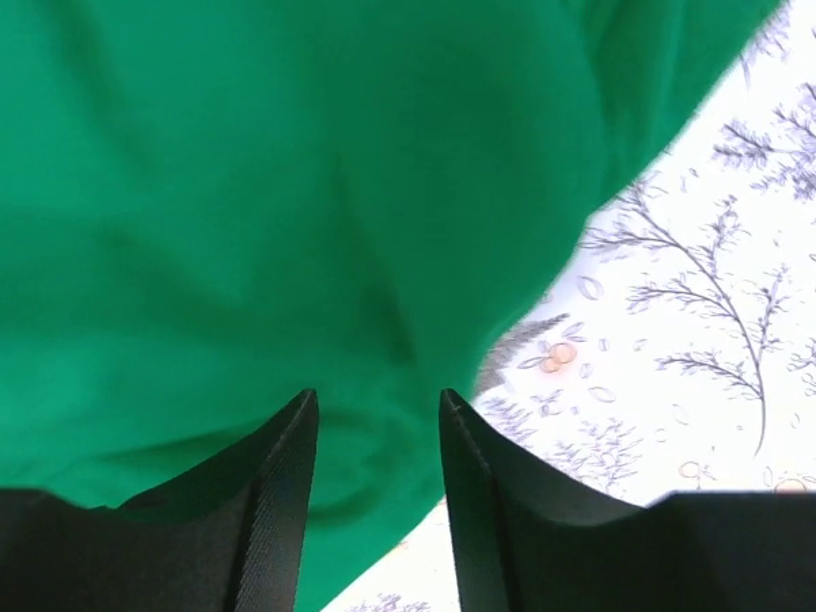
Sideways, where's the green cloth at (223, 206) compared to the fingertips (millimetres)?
Just about 53 millimetres left.

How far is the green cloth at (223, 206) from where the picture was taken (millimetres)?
Close to 180 millimetres.

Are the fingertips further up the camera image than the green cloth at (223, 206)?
No.

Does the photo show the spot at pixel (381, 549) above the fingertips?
No.

